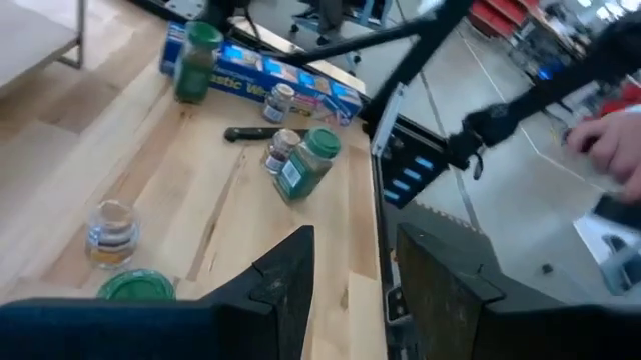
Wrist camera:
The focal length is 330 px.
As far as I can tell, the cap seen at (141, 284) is 8 inches from the camera.
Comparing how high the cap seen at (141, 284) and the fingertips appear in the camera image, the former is lower.
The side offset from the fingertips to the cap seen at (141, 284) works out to 5 inches left.
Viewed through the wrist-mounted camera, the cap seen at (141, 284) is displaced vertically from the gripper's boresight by 3 inches down.
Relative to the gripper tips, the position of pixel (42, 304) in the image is lower.
